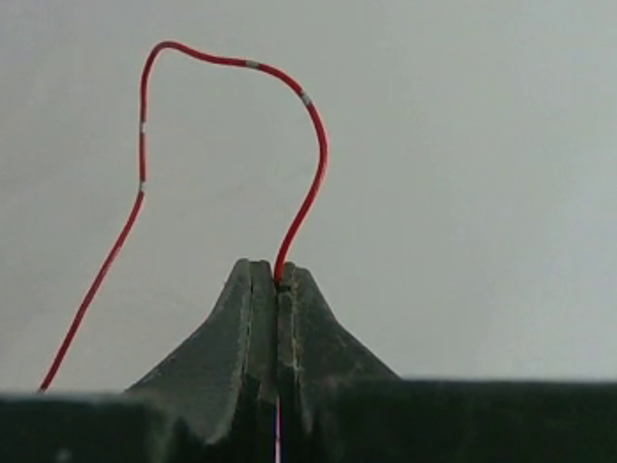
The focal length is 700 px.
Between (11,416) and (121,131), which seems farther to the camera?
(121,131)

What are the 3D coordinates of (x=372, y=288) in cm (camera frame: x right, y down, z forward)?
(2.8, 2.5, 31.0)

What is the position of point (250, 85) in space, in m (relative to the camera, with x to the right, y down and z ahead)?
(-0.018, -0.044, 0.206)

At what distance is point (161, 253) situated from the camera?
244 millimetres

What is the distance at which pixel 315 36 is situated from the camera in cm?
20.3

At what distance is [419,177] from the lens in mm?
268

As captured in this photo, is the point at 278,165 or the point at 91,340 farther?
the point at 91,340

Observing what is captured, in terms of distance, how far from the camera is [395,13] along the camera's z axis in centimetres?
20.8

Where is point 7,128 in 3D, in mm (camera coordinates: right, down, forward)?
(-83, -28, 186)

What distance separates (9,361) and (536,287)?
255mm

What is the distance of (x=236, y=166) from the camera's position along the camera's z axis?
0.748 ft

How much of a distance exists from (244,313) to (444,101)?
15.5 centimetres

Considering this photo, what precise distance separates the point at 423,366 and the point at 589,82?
18.3 cm

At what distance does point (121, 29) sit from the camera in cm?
17.8

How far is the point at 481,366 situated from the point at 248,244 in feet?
0.689

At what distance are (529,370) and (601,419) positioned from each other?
43.2cm

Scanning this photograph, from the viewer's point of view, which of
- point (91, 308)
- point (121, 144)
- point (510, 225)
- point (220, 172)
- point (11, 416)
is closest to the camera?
point (11, 416)

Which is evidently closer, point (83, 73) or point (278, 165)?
point (83, 73)

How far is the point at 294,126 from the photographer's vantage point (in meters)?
0.225

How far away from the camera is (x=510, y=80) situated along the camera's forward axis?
24.8 centimetres

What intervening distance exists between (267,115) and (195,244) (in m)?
0.058

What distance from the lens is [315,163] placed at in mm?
240

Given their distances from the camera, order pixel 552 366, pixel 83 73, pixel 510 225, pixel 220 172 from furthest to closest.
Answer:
1. pixel 552 366
2. pixel 510 225
3. pixel 220 172
4. pixel 83 73
